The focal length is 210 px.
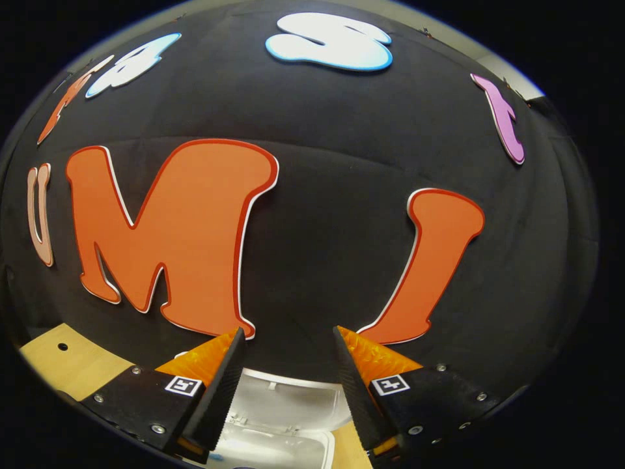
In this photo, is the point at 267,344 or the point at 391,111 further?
the point at 267,344

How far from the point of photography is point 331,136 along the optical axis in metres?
0.20

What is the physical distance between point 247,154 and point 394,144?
0.554 ft

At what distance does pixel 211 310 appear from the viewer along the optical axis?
9.49 inches

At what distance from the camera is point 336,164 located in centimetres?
21.4

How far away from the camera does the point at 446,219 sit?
9.74 inches

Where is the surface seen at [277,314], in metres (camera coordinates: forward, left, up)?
(0.258, 0.044, -0.120)

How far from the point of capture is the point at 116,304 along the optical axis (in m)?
0.22

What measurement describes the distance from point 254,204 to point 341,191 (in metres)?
0.09

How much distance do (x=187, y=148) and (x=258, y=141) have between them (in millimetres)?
80

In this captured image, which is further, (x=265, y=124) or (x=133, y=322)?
(x=133, y=322)

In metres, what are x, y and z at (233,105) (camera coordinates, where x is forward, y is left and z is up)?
(0.181, 0.083, 0.166)

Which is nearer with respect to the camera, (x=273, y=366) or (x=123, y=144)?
(x=123, y=144)

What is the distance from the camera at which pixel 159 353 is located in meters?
0.28

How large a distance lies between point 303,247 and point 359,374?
16.8 cm

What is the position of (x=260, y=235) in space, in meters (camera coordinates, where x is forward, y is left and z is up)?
(0.223, 0.057, -0.001)

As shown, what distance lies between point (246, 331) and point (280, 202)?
0.21 m

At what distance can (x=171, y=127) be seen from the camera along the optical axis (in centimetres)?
17.3

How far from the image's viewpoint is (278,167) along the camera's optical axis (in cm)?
20.5

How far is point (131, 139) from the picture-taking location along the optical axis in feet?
0.54

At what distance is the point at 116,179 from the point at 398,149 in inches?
14.03
